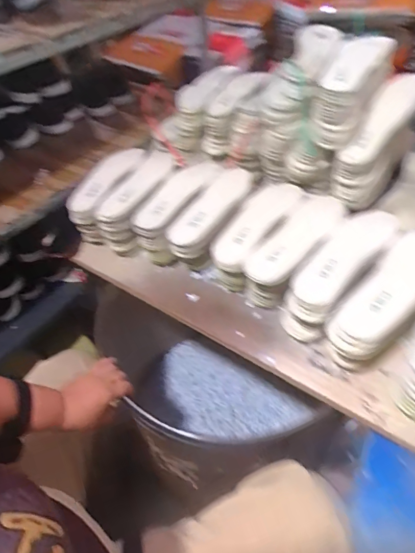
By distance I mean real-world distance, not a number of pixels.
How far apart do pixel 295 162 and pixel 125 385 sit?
1.775 ft

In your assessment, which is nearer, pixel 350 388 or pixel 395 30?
pixel 350 388

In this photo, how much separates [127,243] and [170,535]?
520 mm

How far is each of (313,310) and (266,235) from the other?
6.46 inches

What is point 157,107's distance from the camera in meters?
1.091

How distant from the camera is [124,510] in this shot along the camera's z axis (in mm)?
791

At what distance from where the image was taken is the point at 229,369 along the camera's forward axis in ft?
3.784

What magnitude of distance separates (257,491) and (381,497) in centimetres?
17.2

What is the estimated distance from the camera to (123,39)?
1.205 meters

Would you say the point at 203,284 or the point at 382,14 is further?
the point at 382,14

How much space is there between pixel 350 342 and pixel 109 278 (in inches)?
20.18

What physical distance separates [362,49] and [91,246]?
67.6cm

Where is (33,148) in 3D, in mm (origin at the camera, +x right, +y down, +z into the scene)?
(-470, -344, 1014)

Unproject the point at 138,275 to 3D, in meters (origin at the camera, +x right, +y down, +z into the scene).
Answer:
(-0.148, -0.001, 0.802)

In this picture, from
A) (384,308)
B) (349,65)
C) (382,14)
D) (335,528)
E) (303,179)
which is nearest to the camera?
(335,528)

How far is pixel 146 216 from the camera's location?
73.6cm

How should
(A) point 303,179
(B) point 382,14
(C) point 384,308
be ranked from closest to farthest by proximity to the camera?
(C) point 384,308
(A) point 303,179
(B) point 382,14

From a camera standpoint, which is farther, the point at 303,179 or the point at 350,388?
the point at 303,179

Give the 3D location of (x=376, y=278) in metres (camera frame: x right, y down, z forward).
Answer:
(0.263, 0.002, 0.587)

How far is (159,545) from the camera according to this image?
0.463 m

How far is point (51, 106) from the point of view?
1018 millimetres

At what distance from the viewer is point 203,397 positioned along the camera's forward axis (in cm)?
102.0

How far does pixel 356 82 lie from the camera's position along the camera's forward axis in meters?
0.649
